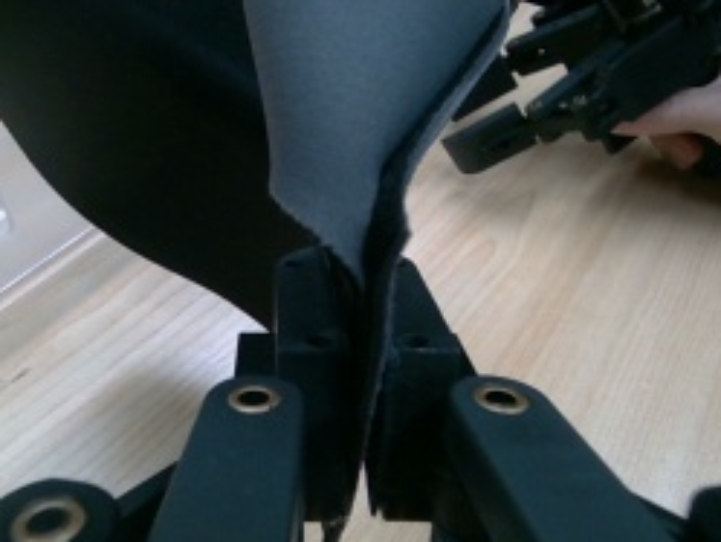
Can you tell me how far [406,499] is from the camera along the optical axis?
8.5 cm

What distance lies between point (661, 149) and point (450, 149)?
0.377 ft

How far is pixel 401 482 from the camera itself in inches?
3.30

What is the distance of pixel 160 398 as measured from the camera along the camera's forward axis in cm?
22.8

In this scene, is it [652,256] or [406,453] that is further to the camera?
[652,256]

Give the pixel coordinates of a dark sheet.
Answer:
[302,91]

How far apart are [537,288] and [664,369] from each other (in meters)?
0.059

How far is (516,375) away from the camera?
25.8 centimetres

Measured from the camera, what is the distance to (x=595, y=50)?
308 mm

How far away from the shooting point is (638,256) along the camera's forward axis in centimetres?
31.7

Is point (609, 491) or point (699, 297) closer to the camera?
point (609, 491)

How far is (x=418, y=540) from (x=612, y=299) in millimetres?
148

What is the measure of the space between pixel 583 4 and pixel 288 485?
332 millimetres

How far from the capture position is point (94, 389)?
8.90 inches

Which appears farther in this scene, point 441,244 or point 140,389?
point 441,244

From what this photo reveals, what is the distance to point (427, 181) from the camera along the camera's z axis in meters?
0.338

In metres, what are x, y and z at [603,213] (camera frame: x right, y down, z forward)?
(0.123, -0.030, 0.337)

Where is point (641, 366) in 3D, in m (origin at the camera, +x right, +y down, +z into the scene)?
(0.113, 0.039, 0.270)
